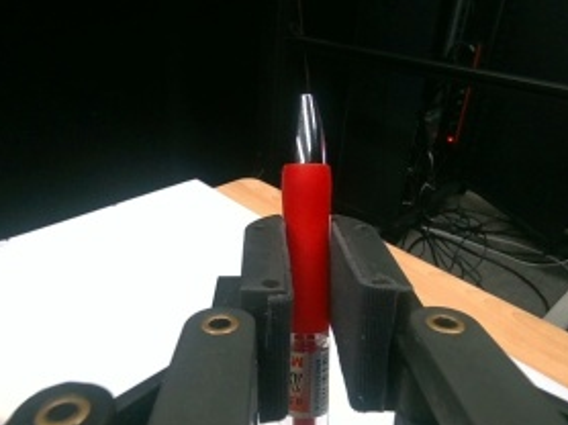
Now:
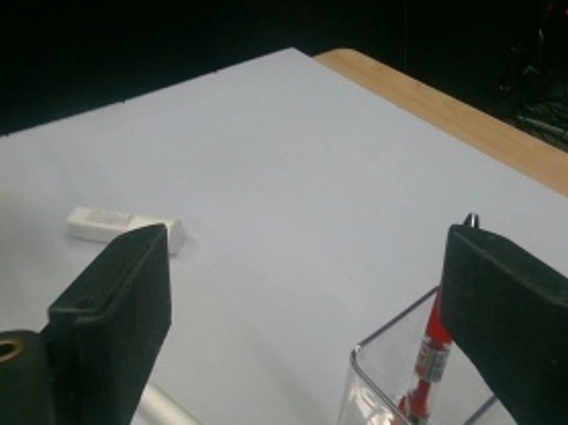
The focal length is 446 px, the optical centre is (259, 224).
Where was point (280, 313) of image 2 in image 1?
out of view
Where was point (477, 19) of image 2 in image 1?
[374, 145]
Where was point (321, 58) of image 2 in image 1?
[224, 188]
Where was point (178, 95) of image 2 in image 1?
[70, 230]
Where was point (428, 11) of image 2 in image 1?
[331, 137]
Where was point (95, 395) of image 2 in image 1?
on the gripper
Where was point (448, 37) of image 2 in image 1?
[352, 160]
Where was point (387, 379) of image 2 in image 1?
out of view
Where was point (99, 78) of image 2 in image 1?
[0, 205]
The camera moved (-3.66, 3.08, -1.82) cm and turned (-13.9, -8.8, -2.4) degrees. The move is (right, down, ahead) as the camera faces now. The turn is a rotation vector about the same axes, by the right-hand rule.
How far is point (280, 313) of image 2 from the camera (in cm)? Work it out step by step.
In image 1: out of view, so can't triangulate
Depth by eye ≈ 30.4 cm
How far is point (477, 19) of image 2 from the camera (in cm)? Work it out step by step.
In image 1: (374, 145)
Lens distortion: small
Without the rotation = (374, 145) rotated by (13.9, 8.8, 2.4) degrees = (470, 25)
Parallax in x = 470 − 477 = -7 px, too small to triangulate
Depth by eye ≈ 141.2 cm
